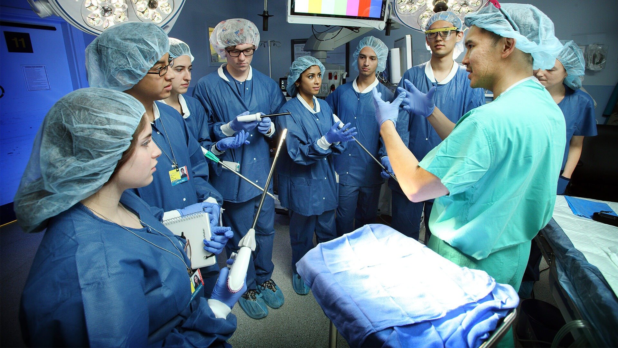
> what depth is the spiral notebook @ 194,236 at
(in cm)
It's about 112.9 cm away.
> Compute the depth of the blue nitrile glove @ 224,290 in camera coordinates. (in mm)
The camera is 946 mm from the blue nitrile glove @ 224,290.
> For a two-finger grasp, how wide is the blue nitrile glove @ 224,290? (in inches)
Just about 3.9 in.
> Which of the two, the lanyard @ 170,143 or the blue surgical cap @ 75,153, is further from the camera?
The lanyard is more distant.
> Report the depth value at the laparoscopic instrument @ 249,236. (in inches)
It's about 38.1 in away.
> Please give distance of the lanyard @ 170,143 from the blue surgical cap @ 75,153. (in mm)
Just about 495 mm.
